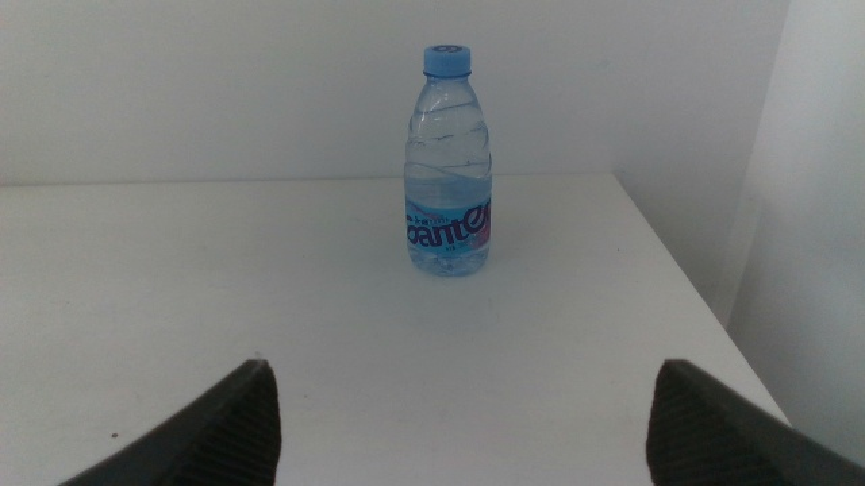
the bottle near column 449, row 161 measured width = 60 millimetres
